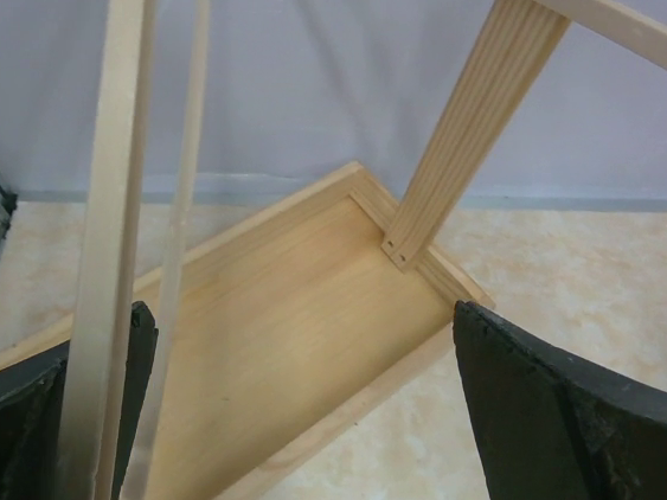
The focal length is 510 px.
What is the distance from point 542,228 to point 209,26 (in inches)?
18.33

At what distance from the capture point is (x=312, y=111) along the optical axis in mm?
577

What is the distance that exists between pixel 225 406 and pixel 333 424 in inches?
4.52

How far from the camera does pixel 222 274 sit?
0.57 meters

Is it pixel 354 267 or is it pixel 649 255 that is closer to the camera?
pixel 354 267

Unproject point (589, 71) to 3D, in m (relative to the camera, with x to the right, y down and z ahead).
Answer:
(0.265, -0.186, 0.544)

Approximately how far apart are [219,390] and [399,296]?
222 mm

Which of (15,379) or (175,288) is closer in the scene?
(15,379)

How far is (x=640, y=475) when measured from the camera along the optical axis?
2.72 inches

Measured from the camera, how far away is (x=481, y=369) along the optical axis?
0.13 meters

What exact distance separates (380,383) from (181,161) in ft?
1.14

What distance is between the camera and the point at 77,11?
17.46 inches

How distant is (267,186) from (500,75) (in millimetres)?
360

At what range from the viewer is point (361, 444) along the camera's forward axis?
50.2cm

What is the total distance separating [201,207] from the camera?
627 millimetres

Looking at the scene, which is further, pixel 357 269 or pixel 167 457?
pixel 357 269

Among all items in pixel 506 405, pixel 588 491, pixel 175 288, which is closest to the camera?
pixel 588 491

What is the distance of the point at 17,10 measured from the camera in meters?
0.43

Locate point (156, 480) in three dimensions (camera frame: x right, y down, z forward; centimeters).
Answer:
(-16.2, 21.1, 45.9)

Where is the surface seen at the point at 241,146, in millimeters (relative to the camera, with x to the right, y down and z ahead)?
(-112, -125, 612)

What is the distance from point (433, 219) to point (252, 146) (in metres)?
0.24

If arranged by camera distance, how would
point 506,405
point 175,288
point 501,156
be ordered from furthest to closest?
1. point 501,156
2. point 175,288
3. point 506,405

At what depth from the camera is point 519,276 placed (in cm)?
62.4
